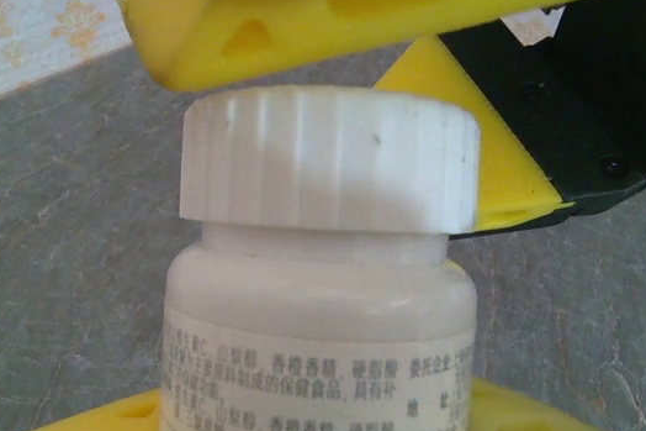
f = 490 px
How is the printed label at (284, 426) positioned relative to the camera? Give its x, y, z in inches, where the axes are x right, y down, z forward.
Answer:
[-0.1, 1.0, 2.3]
Report x, y, z in inches for the bottle, relative to the camera, with axes x right, y down, z forward.
Answer:
[0.1, 0.4, 2.2]
